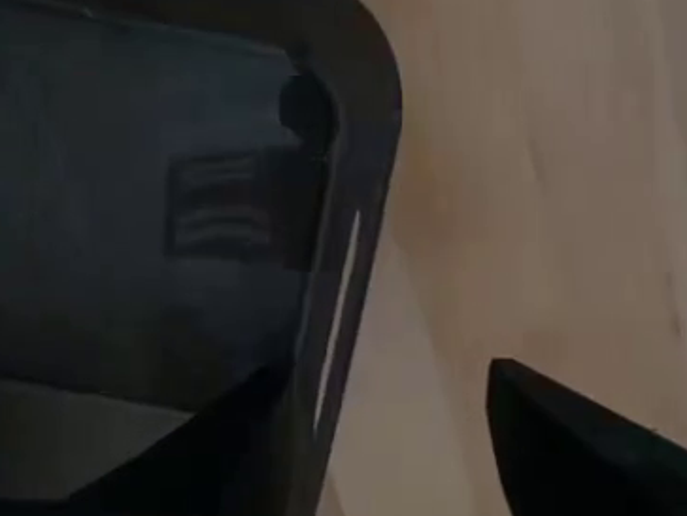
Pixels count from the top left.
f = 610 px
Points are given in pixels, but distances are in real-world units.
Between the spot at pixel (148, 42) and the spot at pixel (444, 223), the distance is 10 centimetres.
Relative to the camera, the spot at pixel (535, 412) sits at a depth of 9 centimetres.
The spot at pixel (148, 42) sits 17 centimetres from the camera.
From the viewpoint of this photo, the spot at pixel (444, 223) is 20 centimetres away.
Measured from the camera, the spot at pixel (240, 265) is 18 centimetres away.
